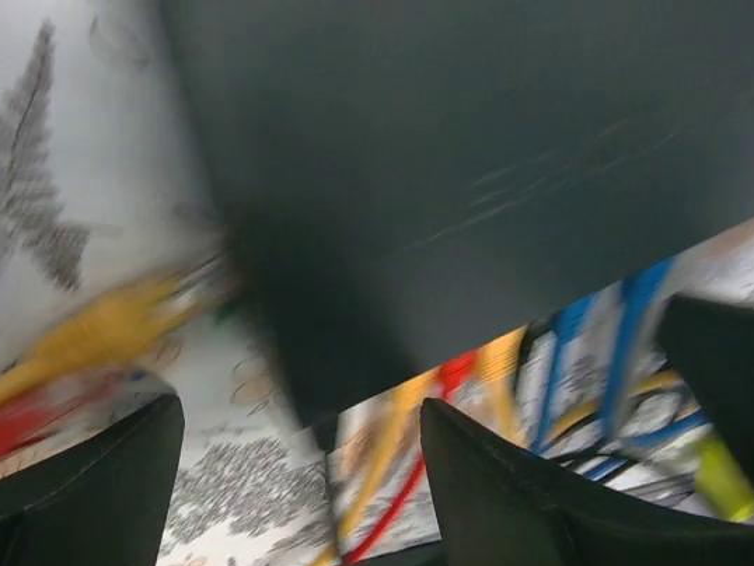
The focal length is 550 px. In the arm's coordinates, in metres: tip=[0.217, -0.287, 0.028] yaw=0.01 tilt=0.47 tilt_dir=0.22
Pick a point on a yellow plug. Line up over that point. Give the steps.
Yellow plug: pixel (496, 357)
Where the gripper would land: (278, 376)
Error right in the picture ≈ 0.088 m
Error up in the picture ≈ -0.031 m, ignoring height (the point only appears above the landing spot because of the viewpoint)
Picture right, in the arm's axes = (cos(yaw), sin(yaw)) = (cos(0.01), sin(0.01)) = (1.000, 0.010)
Picture up, in the arm's axes = (-sin(yaw), cos(yaw)) = (-0.010, 1.000)
Move = error right × picture right + error up × picture up = 0.088 × (1.000, 0.010) + (-0.031) × (-0.010, 1.000) = (0.088, -0.030) m
Target = tip + move = (0.217, -0.287) + (0.088, -0.030) = (0.305, -0.317) m
Length of the move = √(0.088² + (-0.030)²) = 0.093 m
Already lined up (within 0.02 m)? 0.093 ≥ 0.02, so no
